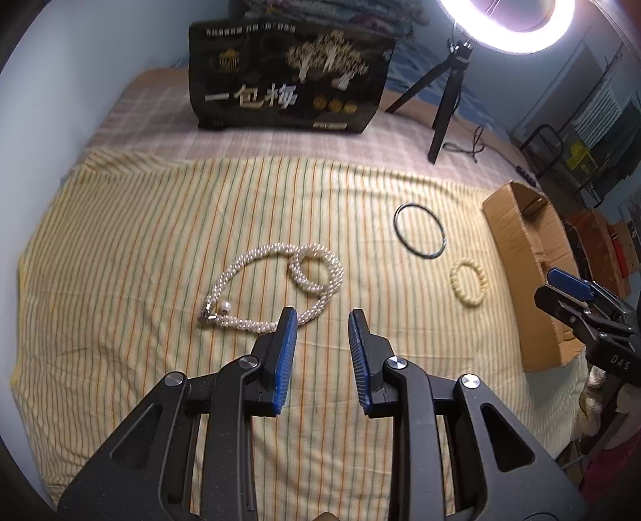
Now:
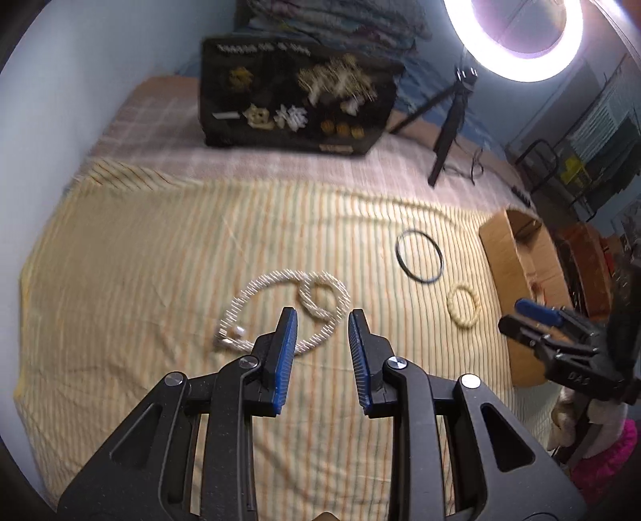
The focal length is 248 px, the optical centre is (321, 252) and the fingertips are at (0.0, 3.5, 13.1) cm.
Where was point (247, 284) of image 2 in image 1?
[235, 259]
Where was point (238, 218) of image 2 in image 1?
[228, 194]
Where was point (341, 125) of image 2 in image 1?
[333, 102]
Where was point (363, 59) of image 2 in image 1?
[352, 35]
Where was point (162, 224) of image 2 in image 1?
[152, 204]
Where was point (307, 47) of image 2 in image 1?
[293, 26]
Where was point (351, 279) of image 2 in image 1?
[345, 253]
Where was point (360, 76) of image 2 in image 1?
[350, 52]
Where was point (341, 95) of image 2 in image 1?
[330, 71]
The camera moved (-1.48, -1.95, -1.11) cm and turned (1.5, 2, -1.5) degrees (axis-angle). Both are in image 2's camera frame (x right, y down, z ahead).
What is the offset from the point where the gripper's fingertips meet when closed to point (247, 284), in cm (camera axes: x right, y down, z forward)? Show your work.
In image 1: (235, 259)
Lens distortion: small
Corrected for the turn = (235, 259) rotated by (-1.5, -2, 1.5) degrees = (225, 263)
Disparity in x = 225 − 247 = -22 px
Pixels from centre = 225 − 321 = -96 px
Depth = (focal length × move right − pixels from centre × move ahead) ÷ disparity = (248 × (-1.48) − (-96) × (-1.11)) ÷ (-22) = (-367.04 − 106.56) ÷ (-22) = -473.6 ÷ (-22) = 21.5 cm
Right of the camera ≈ -6.7 cm
Down from the camera ≈ 2.9 cm
From the fingertips = (right, down, depth) − fingertips = (-6.7, 2.9, 21.5) − (0.0, 3.5, 13.1) = (-6.7, -0.6, 8.4) cm
Would the fingertips close on that exact spot? no
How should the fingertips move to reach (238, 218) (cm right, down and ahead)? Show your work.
In image 1: (228, 194)
Lens distortion: too large to triangulate
Estimated depth ≈ 23.7 cm
Right of the camera ≈ -8.2 cm
Down from the camera ≈ -3.5 cm
From the fingertips = (right, down, depth) − fingertips = (-8.2, -3.5, 23.7) − (0.0, 3.5, 13.1) = (-8.2, -7.0, 10.6) cm
Would the fingertips close on that exact spot? no
